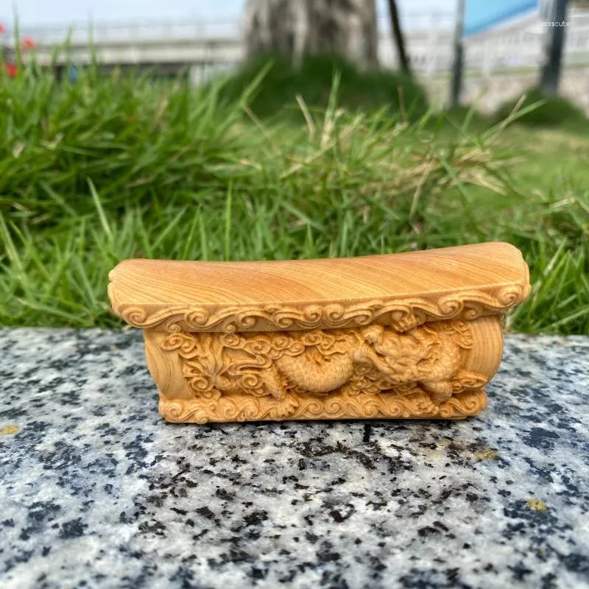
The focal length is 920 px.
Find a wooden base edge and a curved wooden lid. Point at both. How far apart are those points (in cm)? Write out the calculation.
Wooden base edge: at (322, 406), depth ~ 24.9 cm
Curved wooden lid: at (314, 286), depth ~ 23.5 cm
Gap in the image plane ~ 3.3 cm
Depth gap = 24.9 - 23.5 = 1.4 cm
Straight-line distance = sqrt(gap in the image plane**2 + depth gap**2) = sqrt(3.3**2 + 1.4**2) = 3.6 cm
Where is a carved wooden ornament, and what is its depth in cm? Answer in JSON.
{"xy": [323, 334], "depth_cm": 24.2}
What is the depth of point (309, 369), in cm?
24.3
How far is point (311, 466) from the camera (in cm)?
23.4
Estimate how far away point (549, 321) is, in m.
0.331
